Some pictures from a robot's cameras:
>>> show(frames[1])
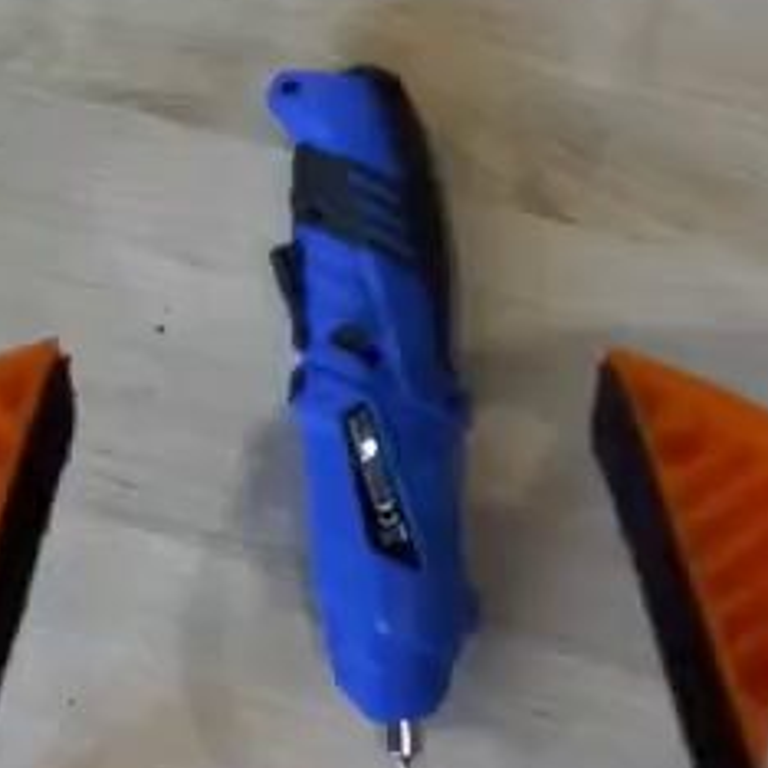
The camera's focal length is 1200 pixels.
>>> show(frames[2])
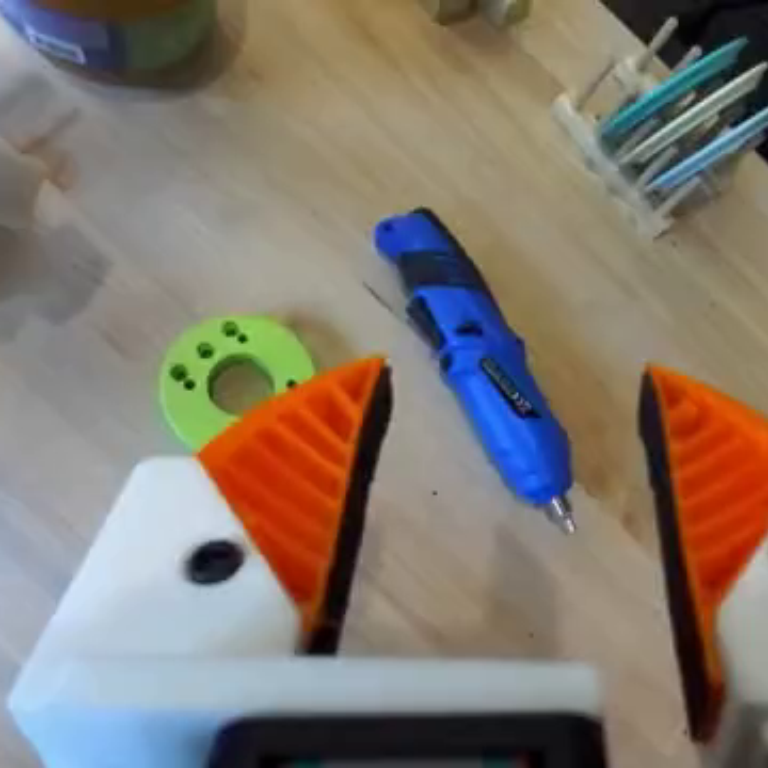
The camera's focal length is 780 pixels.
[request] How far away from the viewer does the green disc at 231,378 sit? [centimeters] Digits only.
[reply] 47.0
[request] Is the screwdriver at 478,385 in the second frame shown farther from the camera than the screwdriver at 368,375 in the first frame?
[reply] Yes.
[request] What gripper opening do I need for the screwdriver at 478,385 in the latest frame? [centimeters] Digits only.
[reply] 5.1
